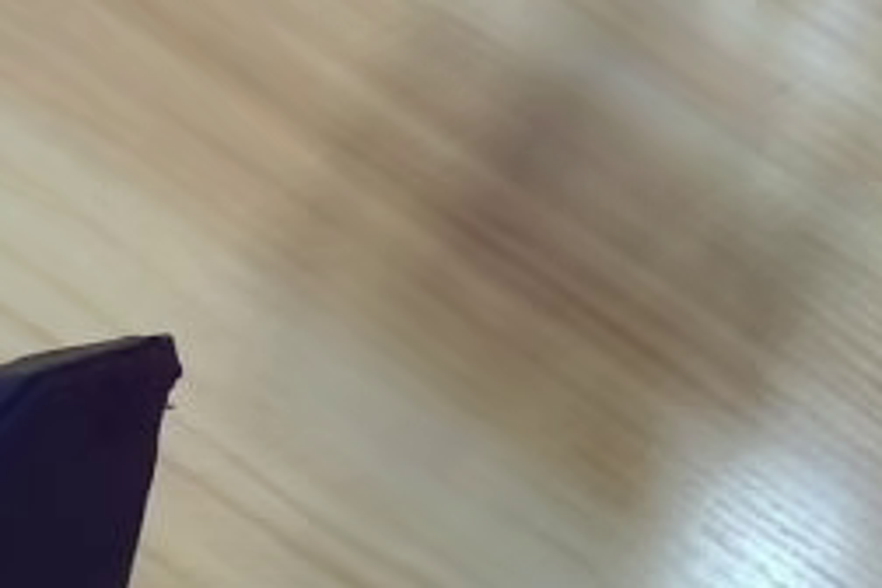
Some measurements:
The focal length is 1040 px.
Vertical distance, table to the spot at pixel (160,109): 0.000 m.
